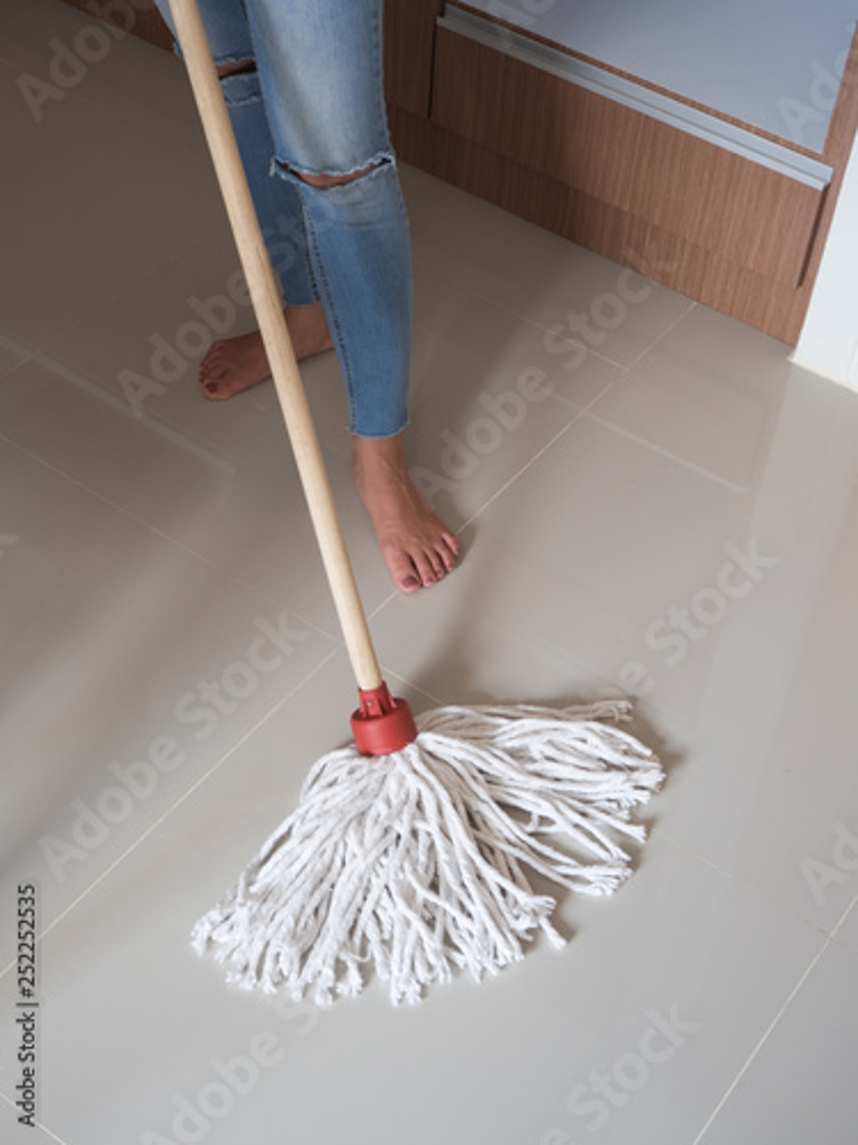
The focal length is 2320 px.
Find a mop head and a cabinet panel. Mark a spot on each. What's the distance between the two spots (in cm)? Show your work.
Mop head: pixel (433, 853), depth ≈ 249.2 cm
Cabinet panel: pixel (625, 156), depth ≈ 305.9 cm
Difference in the image plane ≈ 88.7 cm
Depth difference = 305.9 - 249.2 = 56.7 cm
Straight-line distance = √(difference in the image plane² + depth difference²) = √(88.7² + 56.7²) = 105.3 cm
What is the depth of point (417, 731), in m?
2.568
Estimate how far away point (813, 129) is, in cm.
289.5
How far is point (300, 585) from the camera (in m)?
2.773
